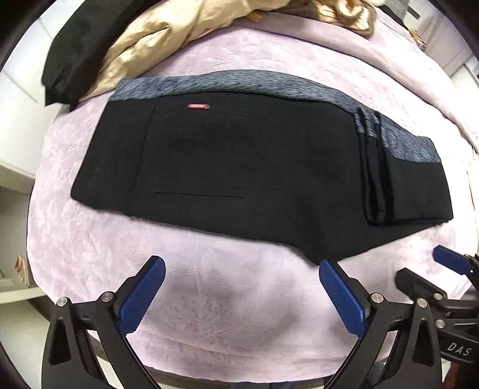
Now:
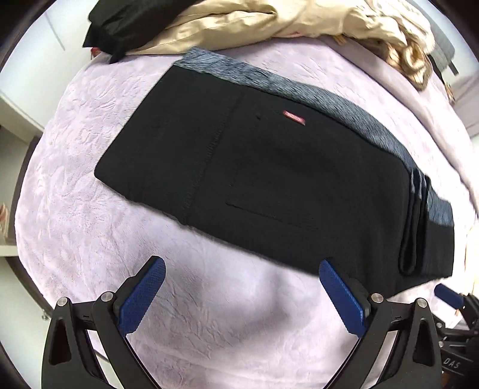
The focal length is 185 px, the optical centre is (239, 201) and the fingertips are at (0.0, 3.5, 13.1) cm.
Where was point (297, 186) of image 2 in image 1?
[211, 162]
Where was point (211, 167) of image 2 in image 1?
[140, 168]
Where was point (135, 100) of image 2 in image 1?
[89, 136]
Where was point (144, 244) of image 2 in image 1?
[109, 238]
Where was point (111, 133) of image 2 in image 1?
[79, 166]
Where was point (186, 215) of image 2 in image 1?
[126, 208]
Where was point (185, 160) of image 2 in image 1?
[123, 169]
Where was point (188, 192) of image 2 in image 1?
[127, 191]
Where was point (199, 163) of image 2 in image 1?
[131, 168]
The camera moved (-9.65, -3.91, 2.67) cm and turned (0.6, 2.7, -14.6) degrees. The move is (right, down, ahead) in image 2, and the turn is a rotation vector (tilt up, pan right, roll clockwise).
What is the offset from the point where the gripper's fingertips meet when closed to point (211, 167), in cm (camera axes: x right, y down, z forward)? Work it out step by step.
Same point in image 1: (140, 168)
Lens distortion: too large to triangulate
Depth ≈ 17.7 cm
Right of the camera = (x − centre x) × depth ÷ focal length = (211 − 239) × 17.7 ÷ 185 = -2.7 cm
Down from the camera = (y − centre y) × depth ÷ focal length = (167 − 201) × 17.7 ÷ 185 = -3.3 cm
Offset = (right, down, depth) − fingertips = (-2.7, -3.3, 17.7) − (0.0, 3.5, 13.1) = (-2.7, -6.8, 4.6) cm
If I closed now, would that point be between the fingertips? no
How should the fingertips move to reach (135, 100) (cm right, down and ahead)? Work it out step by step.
Same point in image 1: (89, 136)
Lens distortion: too large to triangulate
Depth ≈ 19.9 cm
Right of the camera ≈ -14.6 cm
Down from the camera ≈ -14.0 cm
Offset = (right, down, depth) − fingertips = (-14.6, -14.0, 19.9) − (0.0, 3.5, 13.1) = (-14.6, -17.5, 6.8) cm
If I closed now, would that point be between the fingertips? no
